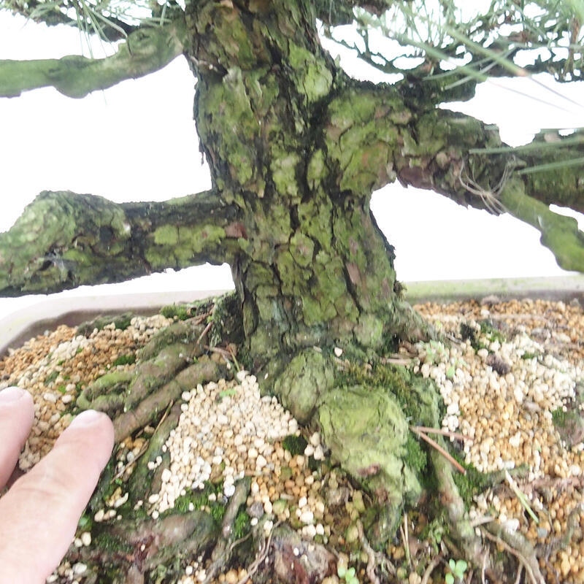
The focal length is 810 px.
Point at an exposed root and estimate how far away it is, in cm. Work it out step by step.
Pixel: (459, 516)
Edges: (431, 450), (494, 580)
Apparent size = √((494 − 431)² + (580 − 450)²) = 144 px
Physical size ≈ 4.8 cm
Distance = focal length × physical size / apparent size = 810 × 4.8 / 144 = 27.0 cm
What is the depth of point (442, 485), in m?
0.276
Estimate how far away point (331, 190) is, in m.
0.290
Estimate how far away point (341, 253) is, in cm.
29.8
